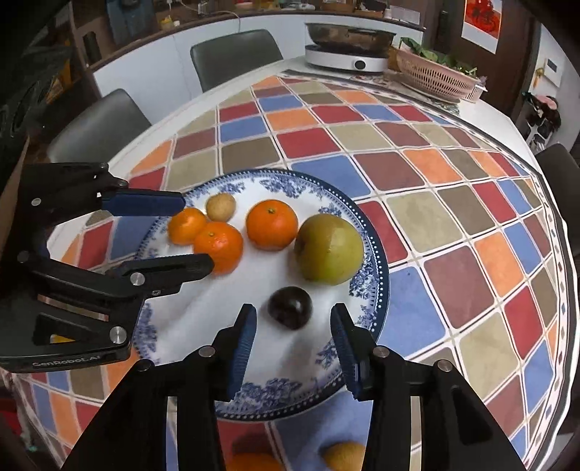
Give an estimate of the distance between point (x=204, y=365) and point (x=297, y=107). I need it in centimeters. 37.9
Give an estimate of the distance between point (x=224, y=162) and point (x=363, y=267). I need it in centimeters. 20.3
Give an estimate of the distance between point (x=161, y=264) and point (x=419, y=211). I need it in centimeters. 22.1
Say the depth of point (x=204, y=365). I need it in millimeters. 66
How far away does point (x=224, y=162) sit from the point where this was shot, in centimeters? 25.0
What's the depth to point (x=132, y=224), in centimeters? 21.1
